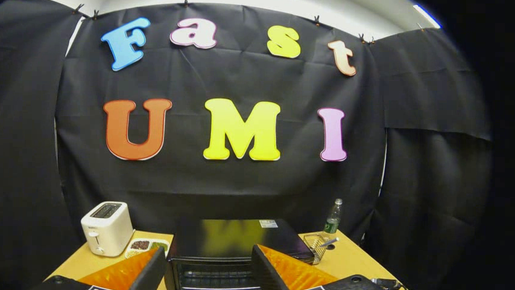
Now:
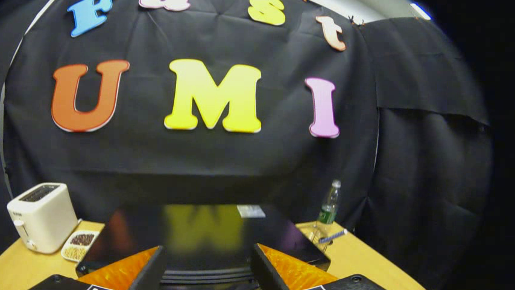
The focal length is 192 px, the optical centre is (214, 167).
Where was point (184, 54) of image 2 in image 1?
[216, 93]
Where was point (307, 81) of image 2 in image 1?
[319, 111]
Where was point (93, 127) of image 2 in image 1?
[146, 157]
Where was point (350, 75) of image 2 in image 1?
[359, 99]
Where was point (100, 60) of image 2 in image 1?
[145, 98]
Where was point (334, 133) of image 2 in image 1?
[342, 157]
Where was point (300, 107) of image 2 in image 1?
[313, 136]
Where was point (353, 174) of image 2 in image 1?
[361, 191]
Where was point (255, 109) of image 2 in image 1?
[275, 141]
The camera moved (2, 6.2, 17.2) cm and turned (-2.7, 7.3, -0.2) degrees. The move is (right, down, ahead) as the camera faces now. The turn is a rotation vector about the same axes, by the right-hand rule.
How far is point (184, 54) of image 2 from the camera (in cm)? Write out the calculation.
Same point in image 1: (216, 93)
Lens distortion: too large to triangulate
Estimated depth ≈ 55.3 cm
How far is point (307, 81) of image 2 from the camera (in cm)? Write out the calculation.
Same point in image 1: (319, 111)
Lens distortion: too large to triangulate
Estimated depth ≈ 61.7 cm
